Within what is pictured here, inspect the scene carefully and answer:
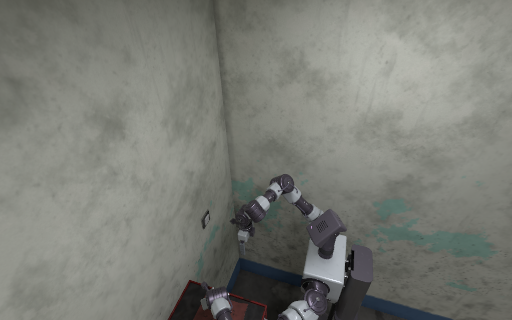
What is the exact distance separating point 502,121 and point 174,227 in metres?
1.524

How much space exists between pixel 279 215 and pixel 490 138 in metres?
1.262

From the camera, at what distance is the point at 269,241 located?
2.139 m

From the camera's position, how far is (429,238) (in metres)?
1.599

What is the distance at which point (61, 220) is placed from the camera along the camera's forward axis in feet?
2.215

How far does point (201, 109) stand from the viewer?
4.178 feet

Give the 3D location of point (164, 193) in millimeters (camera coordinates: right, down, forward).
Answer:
(-387, 142, 1097)

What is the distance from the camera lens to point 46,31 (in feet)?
1.856

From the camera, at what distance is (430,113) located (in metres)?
1.183

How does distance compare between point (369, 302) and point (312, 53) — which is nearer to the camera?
point (312, 53)

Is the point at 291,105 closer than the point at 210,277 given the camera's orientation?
Yes

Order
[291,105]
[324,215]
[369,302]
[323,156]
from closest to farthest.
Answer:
1. [324,215]
2. [291,105]
3. [323,156]
4. [369,302]

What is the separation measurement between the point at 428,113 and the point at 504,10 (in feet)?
1.393

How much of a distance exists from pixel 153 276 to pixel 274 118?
977 millimetres

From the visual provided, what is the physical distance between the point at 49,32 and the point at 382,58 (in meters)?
1.149

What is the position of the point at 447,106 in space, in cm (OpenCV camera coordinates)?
(84.5, -23.6, 114.4)

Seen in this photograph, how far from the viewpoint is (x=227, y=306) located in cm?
102.7

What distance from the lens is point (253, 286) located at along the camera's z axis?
7.921ft

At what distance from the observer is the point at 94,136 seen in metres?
0.726

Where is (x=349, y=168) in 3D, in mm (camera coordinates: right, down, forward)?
(537, 49, 1489)

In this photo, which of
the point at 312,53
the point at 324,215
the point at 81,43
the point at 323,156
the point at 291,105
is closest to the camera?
the point at 81,43

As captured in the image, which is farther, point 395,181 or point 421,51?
point 395,181
